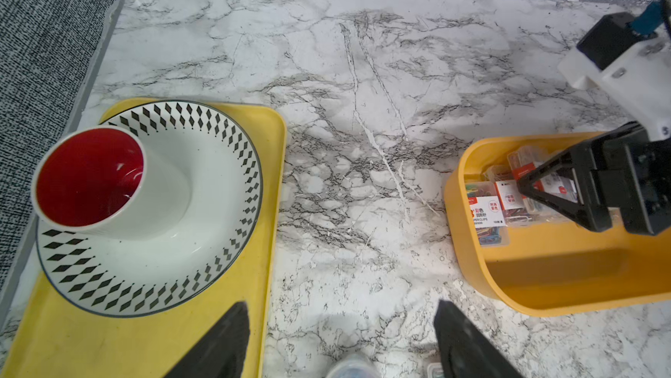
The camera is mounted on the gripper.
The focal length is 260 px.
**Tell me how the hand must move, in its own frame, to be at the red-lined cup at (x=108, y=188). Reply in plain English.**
Measured from the fingertips in the end effector's frame, the red-lined cup at (x=108, y=188) lies 8.7 in left, 1.5 in down and 5.9 in forward.

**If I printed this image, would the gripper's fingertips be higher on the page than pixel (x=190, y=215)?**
Nope.

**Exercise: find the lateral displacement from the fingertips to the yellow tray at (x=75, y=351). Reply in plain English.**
The left-right offset of the yellow tray at (x=75, y=351) with respect to the end effector is 9.4 in left.

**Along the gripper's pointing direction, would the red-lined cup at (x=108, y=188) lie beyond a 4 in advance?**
Yep

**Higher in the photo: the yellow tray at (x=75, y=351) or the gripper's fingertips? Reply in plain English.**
The gripper's fingertips are higher in the photo.

